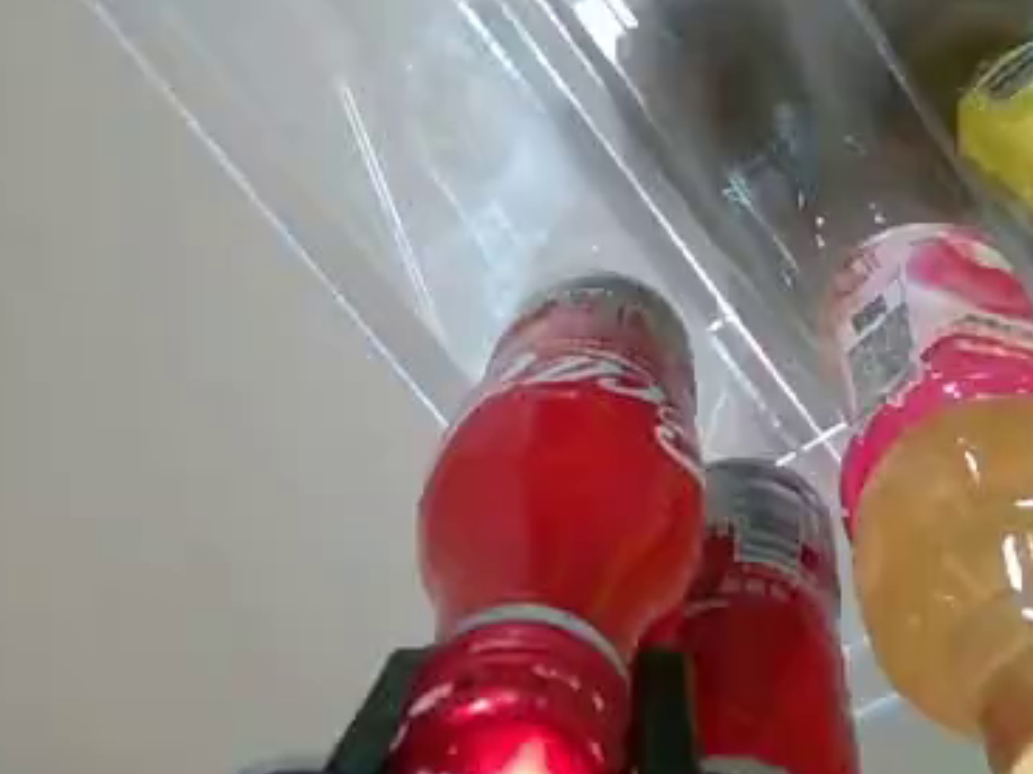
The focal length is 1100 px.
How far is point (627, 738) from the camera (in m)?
0.128
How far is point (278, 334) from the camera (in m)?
0.490
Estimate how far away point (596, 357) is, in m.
0.212
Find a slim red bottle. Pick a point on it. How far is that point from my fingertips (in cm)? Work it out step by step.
Where the fingertips would meet: pixel (539, 707), depth: about 15.6 cm
Slim red bottle: pixel (557, 518), depth: about 16.2 cm
Forward = object depth - fingertip depth = 16.2 - 15.6 = 0.6 cm
Right of the fingertips: about 0.2 cm
Down from the fingertips: about -2.6 cm
Straight-line distance = sqrt(forward^2 + right^2 + down^2) = sqrt(0.6^2 + 0.2^2 + (-2.6)^2) = 2.7 cm
